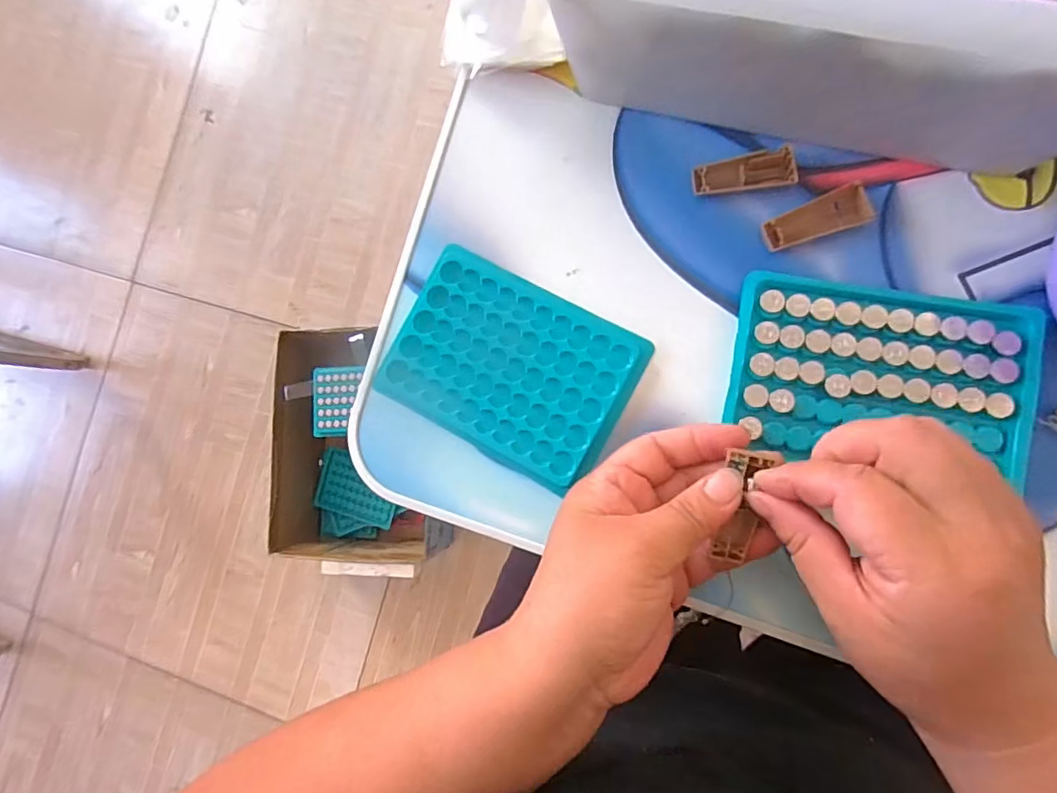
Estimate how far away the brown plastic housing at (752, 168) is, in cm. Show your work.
Endpoints: (691, 182), (796, 164)
Real size: about 5.6 cm
Apparent size = sqrt((796 - 691)^2 + (182 - 164)^2) = 107 px
Focal length: about 540 px
Distance from the camera = focal length * real size / apparent size = 540 * 5.6 / 107 = 28.3 cm
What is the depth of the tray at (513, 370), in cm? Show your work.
Endpoints: (408, 313), (616, 424)
Real size: about 12.8 cm
Apparent size = sqrt((616 - 408)^2 + (424 - 313)^2) = 236 px
Distance from the camera = focal length * real size / apparent size = 540 * 12.8 / 236 = 29.3 cm
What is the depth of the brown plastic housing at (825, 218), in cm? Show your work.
Endpoints: (762, 236), (869, 199)
Real size: about 5.8 cm
Apparent size = sqrt((869 - 762)^2 + (236 - 199)^2) = 113 px
Distance from the camera = focal length * real size / apparent size = 540 * 5.8 / 113 = 27.7 cm
